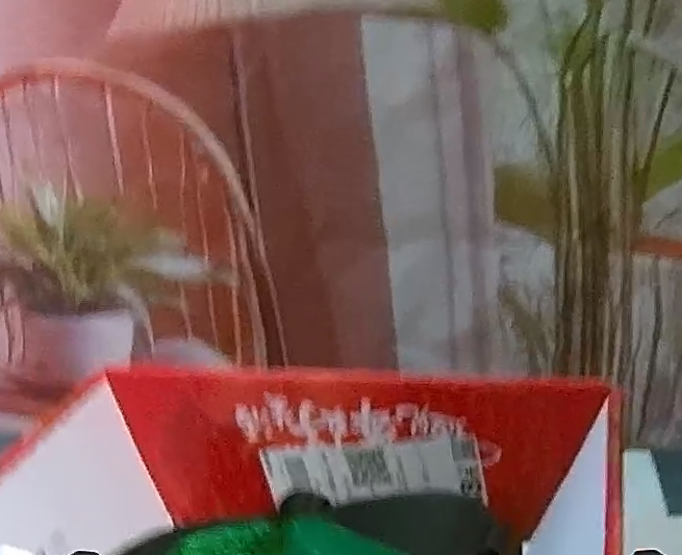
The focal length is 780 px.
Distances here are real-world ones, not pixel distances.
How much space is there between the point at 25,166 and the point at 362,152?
0.349 metres

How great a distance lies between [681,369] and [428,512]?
0.343m

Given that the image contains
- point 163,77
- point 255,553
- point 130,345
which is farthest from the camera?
point 130,345

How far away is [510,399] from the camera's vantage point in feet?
1.296

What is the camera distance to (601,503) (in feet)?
1.022

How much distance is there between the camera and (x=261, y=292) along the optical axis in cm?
72.2

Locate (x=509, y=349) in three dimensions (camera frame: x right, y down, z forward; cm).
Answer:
(14.9, 6.2, 67.6)

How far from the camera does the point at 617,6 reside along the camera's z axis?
1.794 ft

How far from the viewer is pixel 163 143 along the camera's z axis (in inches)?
27.21

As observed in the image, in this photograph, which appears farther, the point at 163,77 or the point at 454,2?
the point at 163,77

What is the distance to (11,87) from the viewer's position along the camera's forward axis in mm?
712

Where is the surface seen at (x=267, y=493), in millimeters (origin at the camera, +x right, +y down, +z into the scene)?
(-46, 132, 468)

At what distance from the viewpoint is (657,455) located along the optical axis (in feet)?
1.769

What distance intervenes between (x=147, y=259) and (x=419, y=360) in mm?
278

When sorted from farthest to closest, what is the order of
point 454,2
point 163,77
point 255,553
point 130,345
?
1. point 130,345
2. point 163,77
3. point 454,2
4. point 255,553

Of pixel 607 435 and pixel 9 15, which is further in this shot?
pixel 9 15

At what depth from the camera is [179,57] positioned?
657 millimetres

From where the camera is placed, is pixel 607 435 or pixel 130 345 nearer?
pixel 607 435

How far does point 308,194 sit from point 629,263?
27.8 centimetres

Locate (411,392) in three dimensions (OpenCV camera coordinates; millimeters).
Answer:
(38, 61, 413)

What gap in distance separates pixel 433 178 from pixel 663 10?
23.4cm

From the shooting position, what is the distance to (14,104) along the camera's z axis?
2.356ft

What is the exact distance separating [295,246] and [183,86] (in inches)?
6.87
